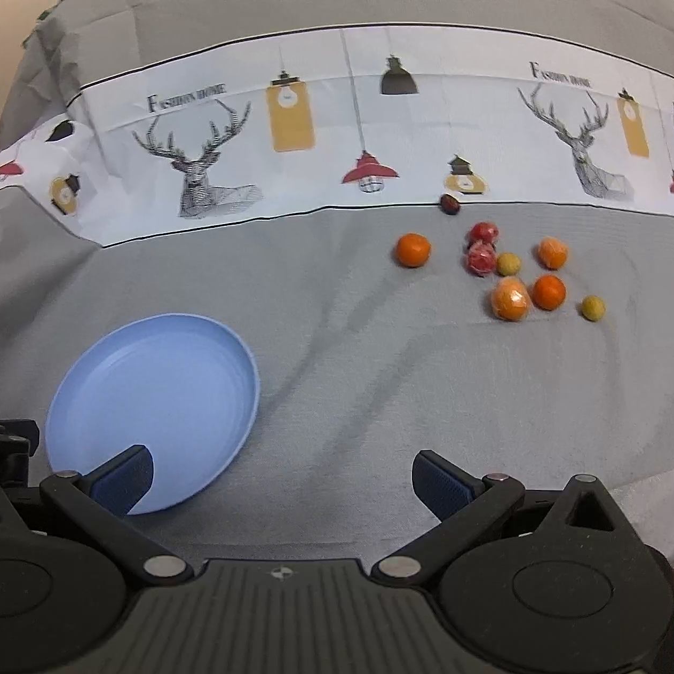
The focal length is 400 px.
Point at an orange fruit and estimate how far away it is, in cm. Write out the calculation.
Pixel: (413, 251)
Edges: (397, 242), (428, 258)
Size in the image = √((428 − 397)² + (258 − 242)²) = 35 px
Physical size ≈ 3.7 cm
Depth = focal length × physical size / size in the image = 400 × 3.7 / 35 = 42.3 cm
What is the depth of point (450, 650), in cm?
3.8
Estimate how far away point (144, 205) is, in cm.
57.5
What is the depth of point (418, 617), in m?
0.045
